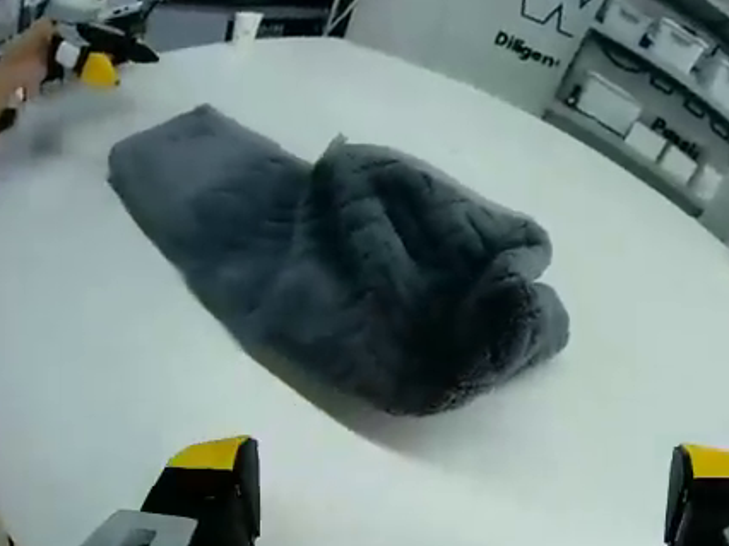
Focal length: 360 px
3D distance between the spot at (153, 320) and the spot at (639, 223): 702 millimeters
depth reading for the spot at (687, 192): 1487 millimeters
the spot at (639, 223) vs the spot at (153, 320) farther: the spot at (639, 223)
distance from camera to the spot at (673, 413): 205 millimeters
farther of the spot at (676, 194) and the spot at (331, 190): the spot at (676, 194)
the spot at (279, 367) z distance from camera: 192 millimeters
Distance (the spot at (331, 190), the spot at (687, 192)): 2343 millimeters
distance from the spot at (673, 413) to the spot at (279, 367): 310 millimeters
